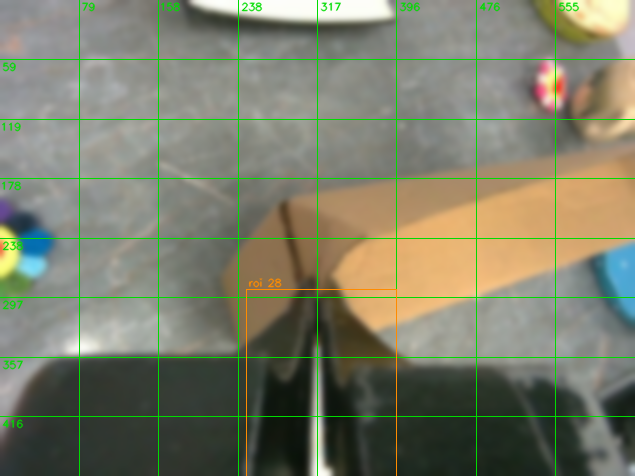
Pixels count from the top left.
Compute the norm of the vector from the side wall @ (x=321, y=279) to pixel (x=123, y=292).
Close to 21.1 centimetres.
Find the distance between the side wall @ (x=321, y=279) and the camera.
Maybe 14.2 centimetres.
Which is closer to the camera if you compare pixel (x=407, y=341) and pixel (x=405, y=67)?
The nearer one is pixel (x=407, y=341).
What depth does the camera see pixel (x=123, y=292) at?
I'd say 28.9 centimetres.
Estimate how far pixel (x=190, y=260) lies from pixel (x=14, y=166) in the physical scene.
About 13.9 centimetres apart.
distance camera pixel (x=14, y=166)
About 27.8 centimetres.
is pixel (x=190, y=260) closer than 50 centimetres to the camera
yes
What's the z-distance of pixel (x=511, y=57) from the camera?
About 53.0 centimetres from the camera.
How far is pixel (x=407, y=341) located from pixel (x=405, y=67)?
About 30.7 centimetres.
